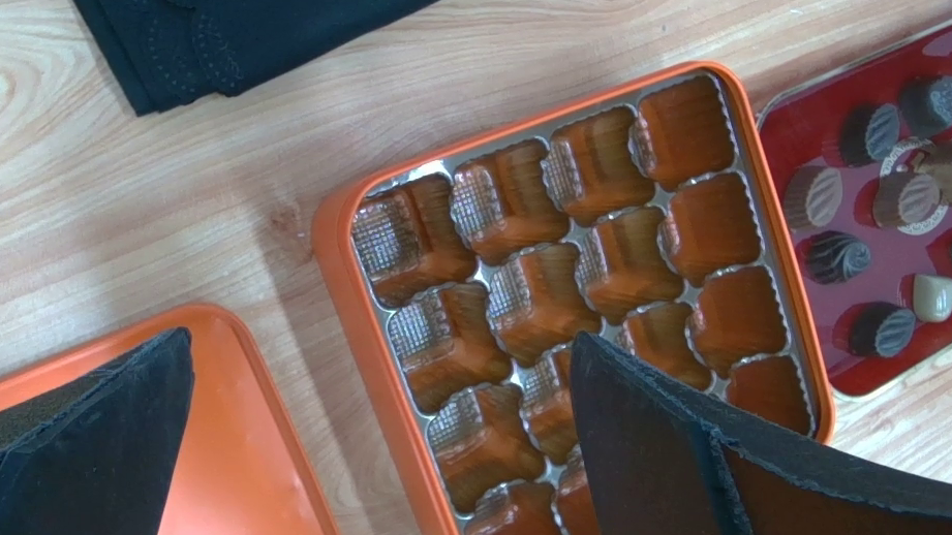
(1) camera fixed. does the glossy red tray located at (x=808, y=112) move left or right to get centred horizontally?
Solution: Left
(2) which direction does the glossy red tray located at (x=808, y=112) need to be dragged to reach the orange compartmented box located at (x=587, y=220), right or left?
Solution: Left
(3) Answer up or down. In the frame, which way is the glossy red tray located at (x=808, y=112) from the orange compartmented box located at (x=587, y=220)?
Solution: Up
